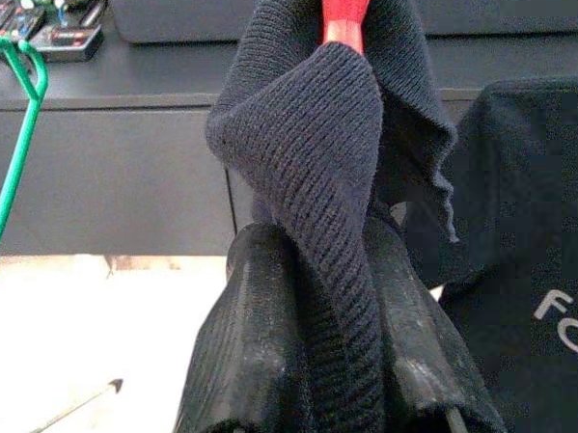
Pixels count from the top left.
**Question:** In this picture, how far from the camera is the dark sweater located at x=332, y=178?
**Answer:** 6.4 cm or so.

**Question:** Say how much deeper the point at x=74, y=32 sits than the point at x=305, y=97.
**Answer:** 52.6 cm more distance.

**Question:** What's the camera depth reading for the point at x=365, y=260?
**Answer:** The depth is 6.3 cm.

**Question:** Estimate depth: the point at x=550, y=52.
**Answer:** Approximately 55.6 cm.

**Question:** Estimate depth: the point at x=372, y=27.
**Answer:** That's 9.2 cm.

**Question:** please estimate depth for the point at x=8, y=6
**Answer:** Approximately 66.8 cm.

